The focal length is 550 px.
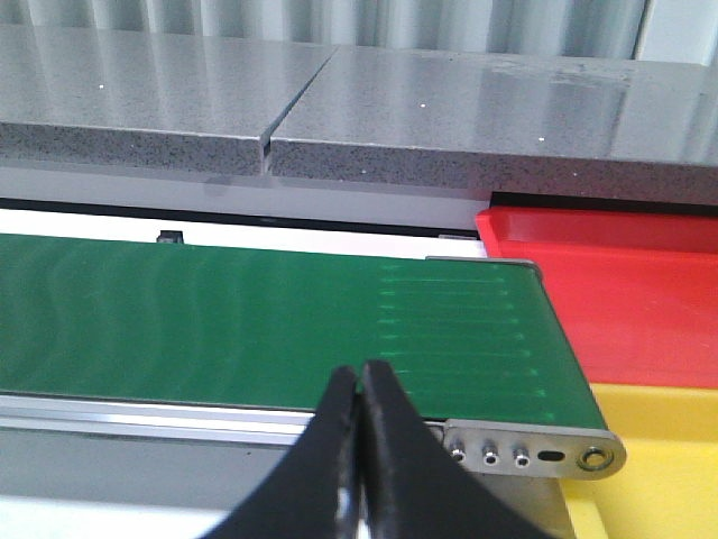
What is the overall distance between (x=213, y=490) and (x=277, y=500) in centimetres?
23.6

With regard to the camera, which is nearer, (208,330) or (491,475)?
(491,475)

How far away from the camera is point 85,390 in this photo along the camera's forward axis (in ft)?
0.850

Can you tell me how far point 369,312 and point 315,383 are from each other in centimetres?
6.7

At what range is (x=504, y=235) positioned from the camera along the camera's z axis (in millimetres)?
548

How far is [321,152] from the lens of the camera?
51.8 centimetres

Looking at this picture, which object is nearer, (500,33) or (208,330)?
(208,330)

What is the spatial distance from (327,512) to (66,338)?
0.270 metres

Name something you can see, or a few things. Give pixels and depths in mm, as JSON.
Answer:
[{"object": "green conveyor belt", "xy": [270, 326], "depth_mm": 307}]

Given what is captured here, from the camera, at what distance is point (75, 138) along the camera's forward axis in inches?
20.79

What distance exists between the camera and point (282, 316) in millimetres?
316

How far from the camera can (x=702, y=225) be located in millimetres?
531

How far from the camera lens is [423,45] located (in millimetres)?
1060

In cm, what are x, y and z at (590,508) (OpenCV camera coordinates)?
(11.0, 11.8, 26.2)

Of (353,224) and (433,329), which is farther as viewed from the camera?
(353,224)

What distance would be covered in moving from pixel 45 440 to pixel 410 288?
0.690 feet

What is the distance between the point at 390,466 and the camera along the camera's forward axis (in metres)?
0.076

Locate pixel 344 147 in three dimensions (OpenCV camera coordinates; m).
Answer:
(-0.010, -0.101, 0.514)
